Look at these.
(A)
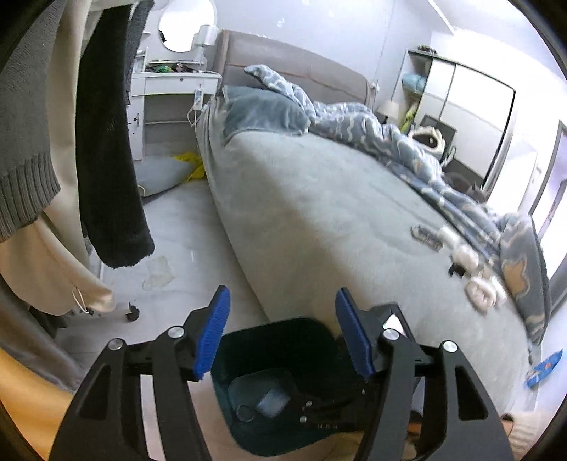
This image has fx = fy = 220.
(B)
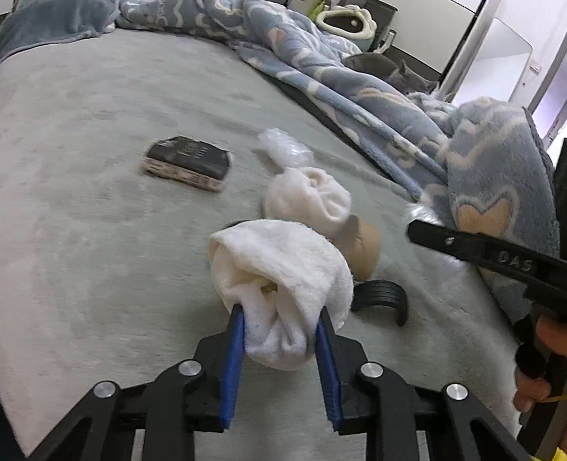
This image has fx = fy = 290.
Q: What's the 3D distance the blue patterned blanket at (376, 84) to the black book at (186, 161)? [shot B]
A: My estimate is 0.370 metres.
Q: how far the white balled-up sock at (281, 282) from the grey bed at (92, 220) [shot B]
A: They're about 0.155 metres apart.
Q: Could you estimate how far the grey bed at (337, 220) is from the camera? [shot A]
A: Depth: 0.405 metres.
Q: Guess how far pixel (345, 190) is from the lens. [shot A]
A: It's 0.505 metres away.
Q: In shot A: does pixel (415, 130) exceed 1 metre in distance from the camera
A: Yep
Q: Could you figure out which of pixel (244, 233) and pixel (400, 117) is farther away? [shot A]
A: Pixel (400, 117) lies farther out.
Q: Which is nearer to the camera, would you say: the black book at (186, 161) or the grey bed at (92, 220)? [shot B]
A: That would be the grey bed.
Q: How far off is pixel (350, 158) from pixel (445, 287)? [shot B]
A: About 0.216 metres.
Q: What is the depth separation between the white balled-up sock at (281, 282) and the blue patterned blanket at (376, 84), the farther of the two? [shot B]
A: Roughly 0.325 metres.
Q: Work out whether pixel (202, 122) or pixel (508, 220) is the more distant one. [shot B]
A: Pixel (202, 122) is further away.
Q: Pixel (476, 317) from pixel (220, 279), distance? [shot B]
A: 0.258 metres or so.
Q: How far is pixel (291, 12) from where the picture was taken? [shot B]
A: Somewhere near 0.741 metres.
